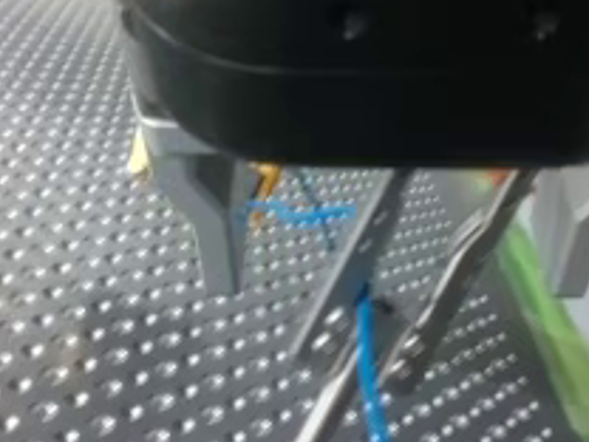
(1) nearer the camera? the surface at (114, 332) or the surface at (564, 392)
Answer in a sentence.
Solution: The closer one is the surface at (114, 332).
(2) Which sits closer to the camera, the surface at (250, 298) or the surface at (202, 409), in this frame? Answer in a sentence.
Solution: I'd say the surface at (202, 409).
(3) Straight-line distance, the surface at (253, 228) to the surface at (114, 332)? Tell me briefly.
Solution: Roughly 14.6 cm.
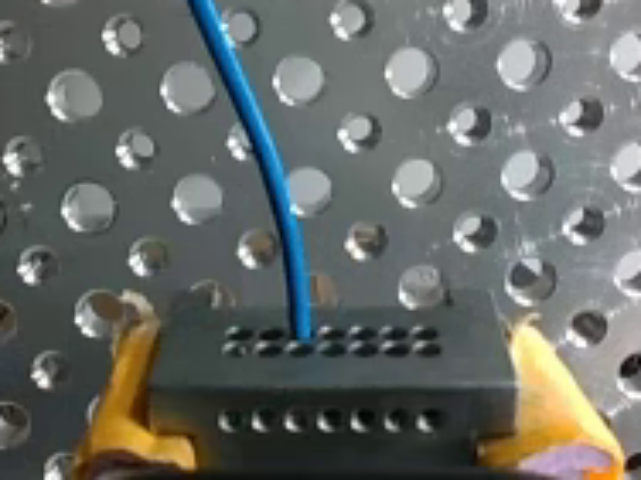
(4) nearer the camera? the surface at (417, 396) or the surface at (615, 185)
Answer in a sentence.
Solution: The closer one is the surface at (417, 396).
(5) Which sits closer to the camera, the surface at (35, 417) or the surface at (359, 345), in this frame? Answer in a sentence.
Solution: I'd say the surface at (359, 345).
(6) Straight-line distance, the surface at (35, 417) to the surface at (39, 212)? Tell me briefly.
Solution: Roughly 3.9 cm.
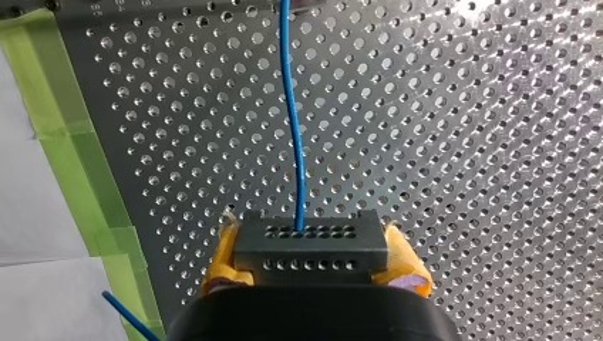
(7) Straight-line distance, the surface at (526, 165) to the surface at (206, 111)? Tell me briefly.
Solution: Roughly 28.7 cm.
